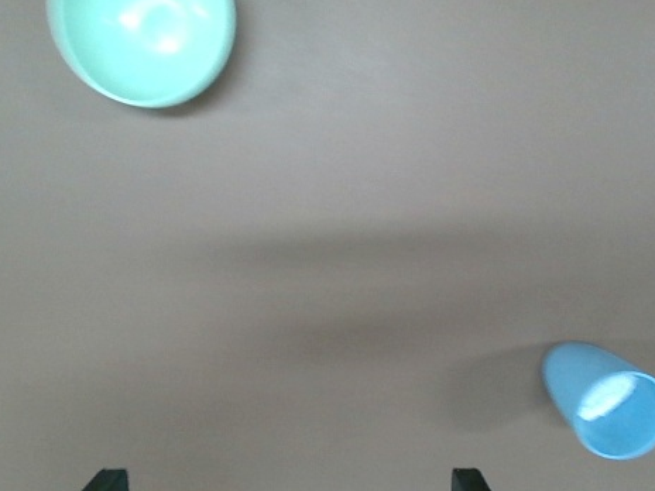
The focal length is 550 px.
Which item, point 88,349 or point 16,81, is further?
point 88,349

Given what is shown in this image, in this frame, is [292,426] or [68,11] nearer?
[68,11]

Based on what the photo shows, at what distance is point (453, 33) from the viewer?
0.475 m

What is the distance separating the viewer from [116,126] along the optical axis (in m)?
0.484

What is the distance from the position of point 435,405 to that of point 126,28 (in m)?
0.443

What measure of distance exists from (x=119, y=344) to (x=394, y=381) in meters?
0.270

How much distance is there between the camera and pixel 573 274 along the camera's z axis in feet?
1.697

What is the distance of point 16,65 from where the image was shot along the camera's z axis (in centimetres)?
47.3

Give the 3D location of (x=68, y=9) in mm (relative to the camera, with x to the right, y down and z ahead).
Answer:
(-199, -181, 426)

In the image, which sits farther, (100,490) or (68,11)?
(68,11)

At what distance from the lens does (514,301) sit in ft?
1.709

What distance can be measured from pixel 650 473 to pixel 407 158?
420 mm

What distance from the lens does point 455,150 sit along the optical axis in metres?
0.493

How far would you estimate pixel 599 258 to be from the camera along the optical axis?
0.515 meters

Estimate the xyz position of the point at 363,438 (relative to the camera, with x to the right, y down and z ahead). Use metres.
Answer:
(0.037, 0.196, 0.545)

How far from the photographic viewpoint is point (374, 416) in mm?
541

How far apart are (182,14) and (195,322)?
0.885 ft

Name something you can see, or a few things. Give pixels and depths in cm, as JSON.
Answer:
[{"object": "pale green bowl", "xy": [141, 13], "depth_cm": 45.6}]
